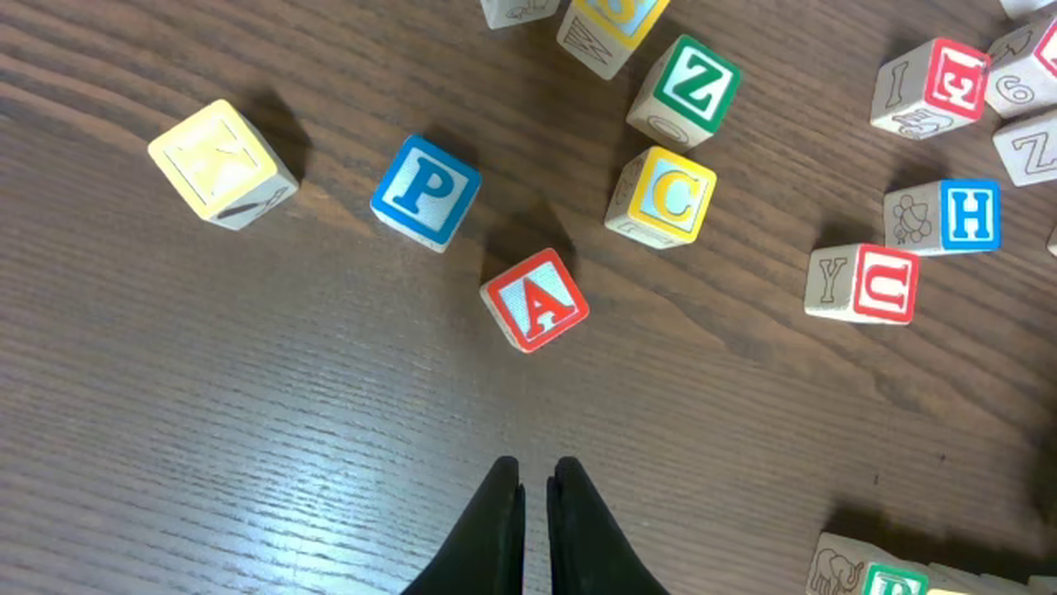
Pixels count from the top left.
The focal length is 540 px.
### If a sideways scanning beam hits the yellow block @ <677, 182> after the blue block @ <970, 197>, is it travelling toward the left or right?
Left.

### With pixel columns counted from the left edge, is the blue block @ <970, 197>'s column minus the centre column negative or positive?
Positive.

